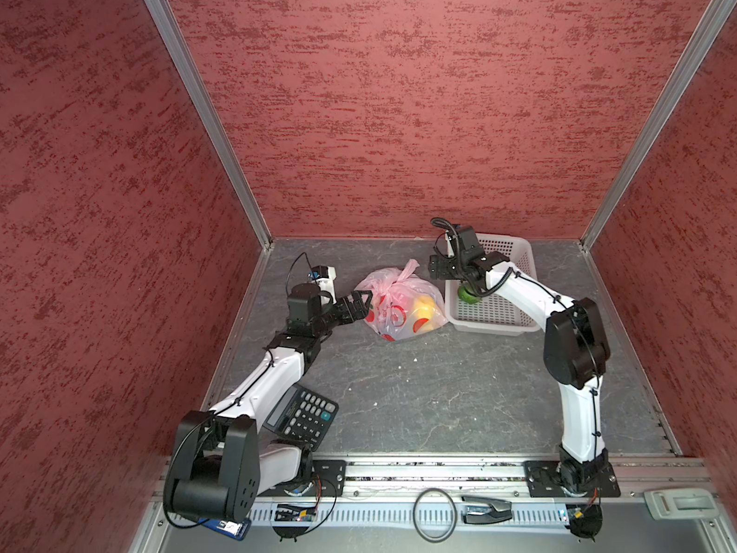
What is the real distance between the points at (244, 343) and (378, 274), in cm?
43.7
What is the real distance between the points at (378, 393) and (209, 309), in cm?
52.0
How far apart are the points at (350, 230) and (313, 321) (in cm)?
63.1
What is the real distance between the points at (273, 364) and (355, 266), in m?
0.629
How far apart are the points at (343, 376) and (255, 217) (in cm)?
64.7
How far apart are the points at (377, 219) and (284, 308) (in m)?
0.432
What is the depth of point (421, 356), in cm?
95.0
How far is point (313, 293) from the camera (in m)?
0.669
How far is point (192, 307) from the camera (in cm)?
85.9
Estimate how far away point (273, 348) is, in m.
0.609
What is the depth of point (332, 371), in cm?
91.9
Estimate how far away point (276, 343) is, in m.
0.623
